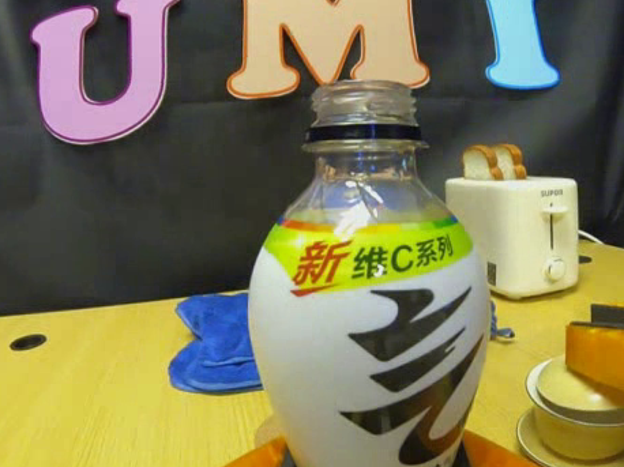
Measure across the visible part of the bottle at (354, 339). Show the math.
Physical span ~ 5.1 cm
Endpoints: (252, 339), (487, 339)
Apparent span = 487 - 252 = 235 px
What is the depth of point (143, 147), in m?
0.63
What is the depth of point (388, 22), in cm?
69.5
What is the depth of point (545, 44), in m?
0.77
